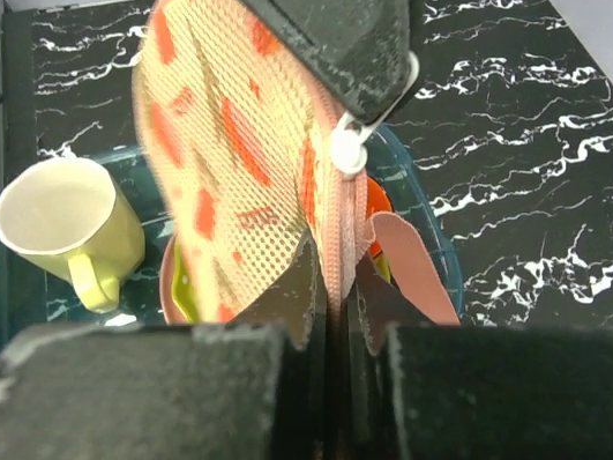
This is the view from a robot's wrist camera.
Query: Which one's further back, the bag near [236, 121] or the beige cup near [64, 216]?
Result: It's the beige cup.
